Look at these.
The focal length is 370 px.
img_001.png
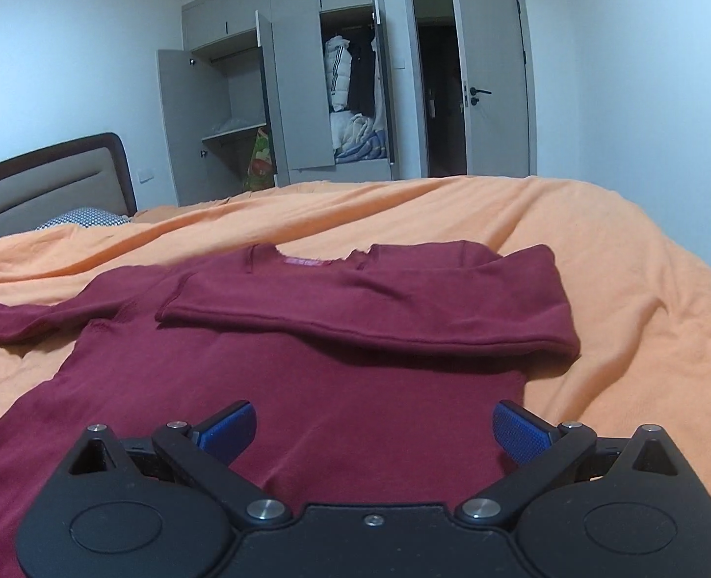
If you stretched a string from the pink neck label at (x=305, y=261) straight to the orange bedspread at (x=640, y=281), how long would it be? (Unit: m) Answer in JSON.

{"result_m": 0.36}

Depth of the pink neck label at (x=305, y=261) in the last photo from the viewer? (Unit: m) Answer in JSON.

{"result_m": 0.42}

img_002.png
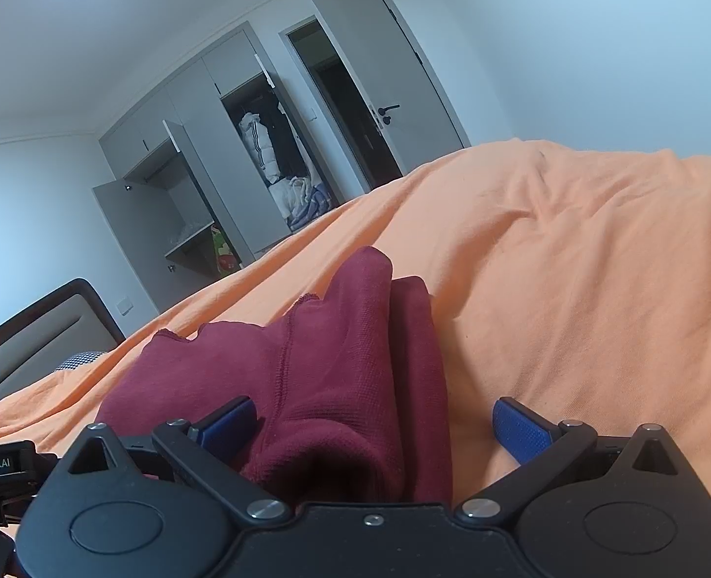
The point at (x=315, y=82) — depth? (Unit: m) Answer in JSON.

{"result_m": 2.60}

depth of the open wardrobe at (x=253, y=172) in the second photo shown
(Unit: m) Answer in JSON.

{"result_m": 2.83}

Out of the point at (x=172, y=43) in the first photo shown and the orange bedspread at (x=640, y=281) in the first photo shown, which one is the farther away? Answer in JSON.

{"result": "point at (x=172, y=43) in the first photo shown"}

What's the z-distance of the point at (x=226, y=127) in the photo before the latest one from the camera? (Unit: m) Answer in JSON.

{"result_m": 3.14}

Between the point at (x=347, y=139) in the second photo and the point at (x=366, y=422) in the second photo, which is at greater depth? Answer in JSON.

{"result": "point at (x=347, y=139) in the second photo"}

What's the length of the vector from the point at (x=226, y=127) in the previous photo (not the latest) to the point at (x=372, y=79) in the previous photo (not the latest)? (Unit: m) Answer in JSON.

{"result_m": 1.47}

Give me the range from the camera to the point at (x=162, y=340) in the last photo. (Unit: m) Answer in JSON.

{"result_m": 0.22}

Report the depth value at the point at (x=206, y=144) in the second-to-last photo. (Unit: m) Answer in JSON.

{"result_m": 3.06}

